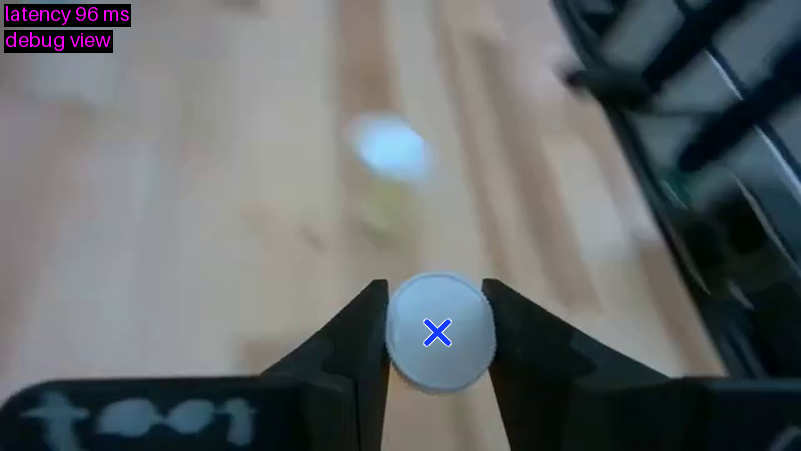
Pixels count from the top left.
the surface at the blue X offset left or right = Left 3 millimetres
